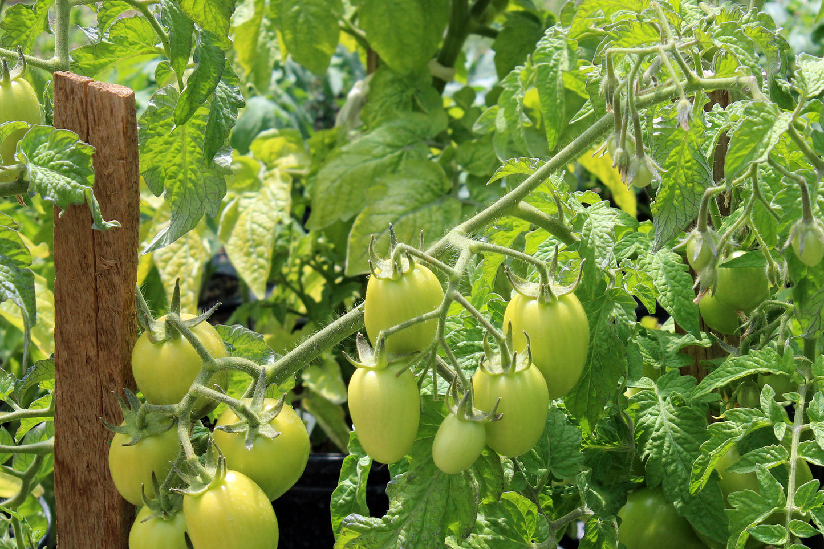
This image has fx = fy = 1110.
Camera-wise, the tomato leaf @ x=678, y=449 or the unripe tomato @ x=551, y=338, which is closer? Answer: the unripe tomato
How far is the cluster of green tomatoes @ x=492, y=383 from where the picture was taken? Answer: 24.0 in
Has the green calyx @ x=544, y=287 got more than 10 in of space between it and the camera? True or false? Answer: true
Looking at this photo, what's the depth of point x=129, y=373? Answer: 27.3 in
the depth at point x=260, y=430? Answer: 24.8 in
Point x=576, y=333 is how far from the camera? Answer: 25.1 in
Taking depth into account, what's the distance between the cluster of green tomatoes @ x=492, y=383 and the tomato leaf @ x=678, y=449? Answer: 7.9 in
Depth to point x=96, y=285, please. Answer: 27.0 in
